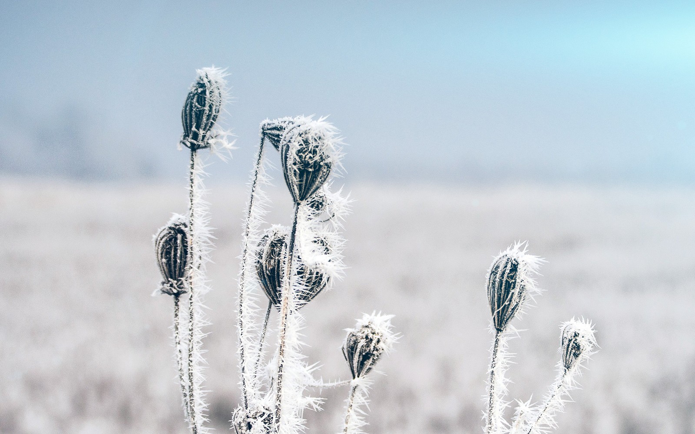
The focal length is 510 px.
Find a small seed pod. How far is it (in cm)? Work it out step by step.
Pixel: (510, 283)
Edges: (497, 330), (522, 244)
Size in pixels = √((522 - 497)² + (330 - 244)²) = 90 px
Actual size ≈ 4.1 cm
Distance = focal length · actual size / size in pixels = 510 · 4.1 / 90 = 23.2 cm
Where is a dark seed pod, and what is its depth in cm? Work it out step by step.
Pixel: (201, 109)
Edges: (191, 150), (213, 69)
Size in pixels = √((213 - 191)² + (150 - 69)²) = 84 px
Actual size ≈ 3.6 cm
Distance = focal length · actual size / size in pixels = 510 · 3.6 / 84 = 21.9 cm
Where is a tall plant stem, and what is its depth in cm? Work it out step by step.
Pixel: (243, 279)
Edges: (245, 406), (262, 135)
Size in pixels = √((262 - 245)² + (406 - 135)²) = 272 px
Actual size ≈ 13.8 cm
Distance = focal length · actual size / size in pixels = 510 · 13.8 / 272 = 25.9 cm
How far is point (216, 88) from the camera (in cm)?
22.1
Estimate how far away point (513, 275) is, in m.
0.229
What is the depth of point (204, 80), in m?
0.219
